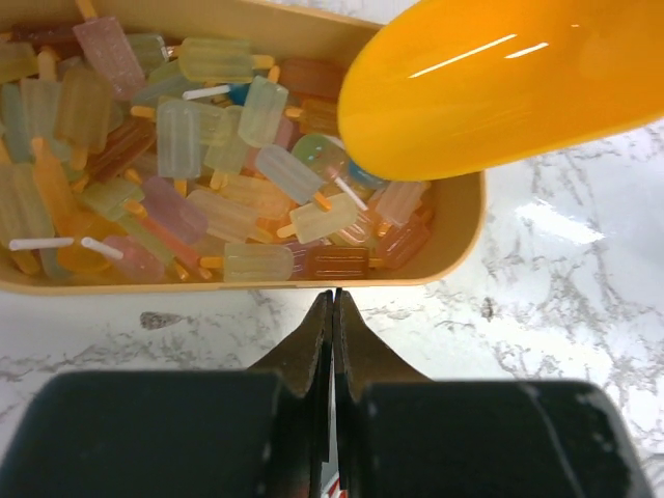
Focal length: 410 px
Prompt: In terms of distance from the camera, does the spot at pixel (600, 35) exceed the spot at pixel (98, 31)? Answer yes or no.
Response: No

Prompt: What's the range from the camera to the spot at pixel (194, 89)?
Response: 0.149 m

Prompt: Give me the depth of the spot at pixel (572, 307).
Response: 0.241 m

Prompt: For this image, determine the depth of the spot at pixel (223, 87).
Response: 0.151 m

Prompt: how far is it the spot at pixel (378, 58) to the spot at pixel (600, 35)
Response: 0.064 m

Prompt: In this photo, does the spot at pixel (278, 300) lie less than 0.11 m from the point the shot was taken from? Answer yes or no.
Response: No

